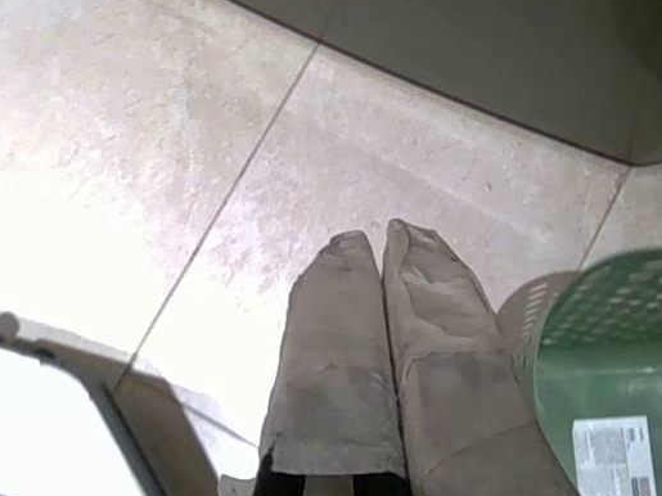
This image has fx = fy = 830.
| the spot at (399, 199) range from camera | 82.8 centimetres |
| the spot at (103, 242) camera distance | 82.2 centimetres |
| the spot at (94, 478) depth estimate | 52.2 centimetres |
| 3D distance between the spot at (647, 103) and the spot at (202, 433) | 49.0 centimetres |
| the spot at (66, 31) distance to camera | 87.5 centimetres |
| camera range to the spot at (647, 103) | 70.5 centimetres |
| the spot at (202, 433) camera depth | 77.8 centimetres |
